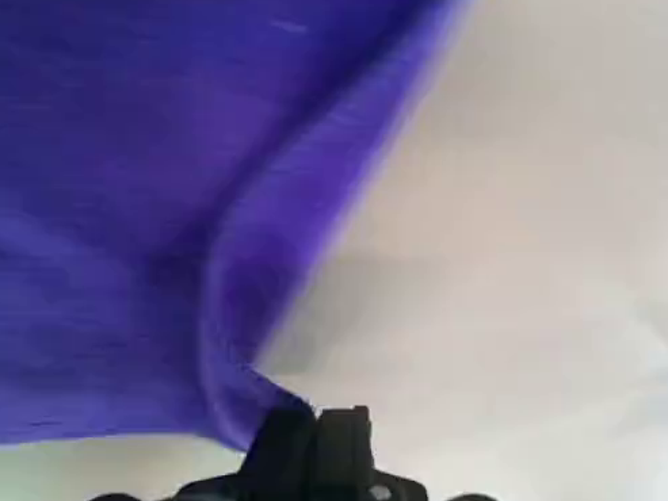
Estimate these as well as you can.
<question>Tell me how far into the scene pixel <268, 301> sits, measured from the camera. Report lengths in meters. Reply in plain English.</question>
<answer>The estimated depth of pixel <268, 301> from the camera is 0.177m.</answer>
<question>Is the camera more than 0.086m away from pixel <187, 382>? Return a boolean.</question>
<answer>true</answer>
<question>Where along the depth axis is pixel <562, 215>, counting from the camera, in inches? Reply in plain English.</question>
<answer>Pixel <562, 215> has a depth from the camera of 7.4in.</answer>
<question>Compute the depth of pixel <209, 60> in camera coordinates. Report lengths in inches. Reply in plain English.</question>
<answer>The distance between the lens and pixel <209, 60> is 4.7in.</answer>
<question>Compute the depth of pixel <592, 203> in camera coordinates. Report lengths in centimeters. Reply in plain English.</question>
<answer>Along the camera's viewing axis, pixel <592, 203> is 18.8cm out.</answer>
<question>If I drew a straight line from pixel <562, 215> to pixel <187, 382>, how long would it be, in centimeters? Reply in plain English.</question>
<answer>Measured in 3D, the distance from pixel <562, 215> to pixel <187, 382> is 14.9cm.</answer>
